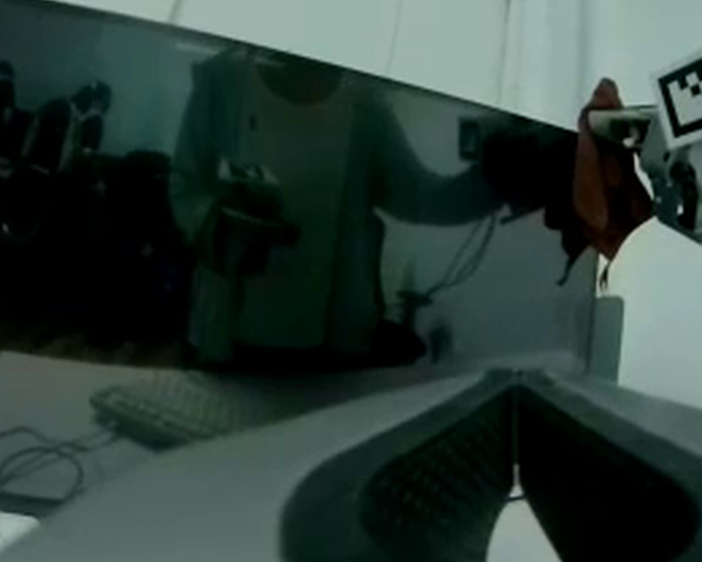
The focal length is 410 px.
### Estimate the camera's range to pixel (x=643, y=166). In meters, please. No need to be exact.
Close to 0.26 m.

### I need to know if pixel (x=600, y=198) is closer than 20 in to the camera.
yes

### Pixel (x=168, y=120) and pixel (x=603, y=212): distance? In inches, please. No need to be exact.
approx 15 in

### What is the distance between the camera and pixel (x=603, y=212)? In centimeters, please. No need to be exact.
I'd say 34 cm.

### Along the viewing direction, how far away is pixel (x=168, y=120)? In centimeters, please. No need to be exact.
About 27 cm.

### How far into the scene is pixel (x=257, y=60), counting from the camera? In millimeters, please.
Roughly 275 mm from the viewpoint.

